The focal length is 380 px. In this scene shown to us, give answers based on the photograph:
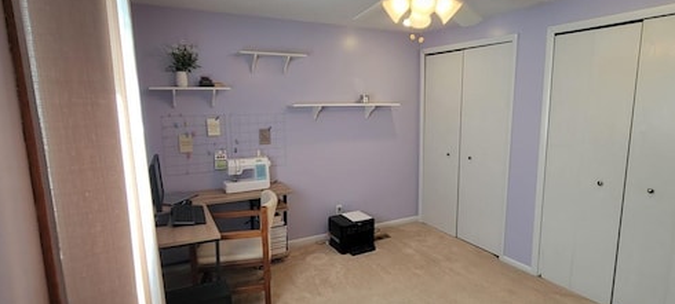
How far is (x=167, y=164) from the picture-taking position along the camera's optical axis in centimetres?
334

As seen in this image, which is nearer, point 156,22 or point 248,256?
point 248,256

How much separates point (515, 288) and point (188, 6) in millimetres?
3452

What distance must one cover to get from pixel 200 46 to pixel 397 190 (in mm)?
2523

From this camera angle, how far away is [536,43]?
294 cm

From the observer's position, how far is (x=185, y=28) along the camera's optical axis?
3.27 metres

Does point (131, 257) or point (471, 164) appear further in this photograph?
point (471, 164)

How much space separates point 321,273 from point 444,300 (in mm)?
1082

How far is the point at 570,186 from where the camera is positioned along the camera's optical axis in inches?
109

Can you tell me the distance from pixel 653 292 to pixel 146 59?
4.06 metres

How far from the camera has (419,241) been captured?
3923 mm

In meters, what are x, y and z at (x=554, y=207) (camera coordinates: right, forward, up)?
(1.76, 2.91, -0.45)

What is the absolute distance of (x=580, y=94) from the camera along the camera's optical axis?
8.69ft

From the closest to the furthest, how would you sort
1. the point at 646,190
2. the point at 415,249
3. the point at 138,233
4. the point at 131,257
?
the point at 131,257
the point at 138,233
the point at 646,190
the point at 415,249

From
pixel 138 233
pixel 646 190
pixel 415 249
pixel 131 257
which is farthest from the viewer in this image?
pixel 415 249

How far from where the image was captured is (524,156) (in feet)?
10.3

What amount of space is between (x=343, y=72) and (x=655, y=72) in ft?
8.43

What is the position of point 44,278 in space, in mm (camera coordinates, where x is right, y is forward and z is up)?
(-663, 915, -291)

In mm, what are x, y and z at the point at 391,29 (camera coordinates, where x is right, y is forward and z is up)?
(589, 3999, 1287)

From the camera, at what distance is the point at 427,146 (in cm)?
431

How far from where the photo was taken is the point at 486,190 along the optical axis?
3563mm

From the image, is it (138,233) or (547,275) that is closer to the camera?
(138,233)

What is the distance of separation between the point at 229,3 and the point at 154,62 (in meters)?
0.78
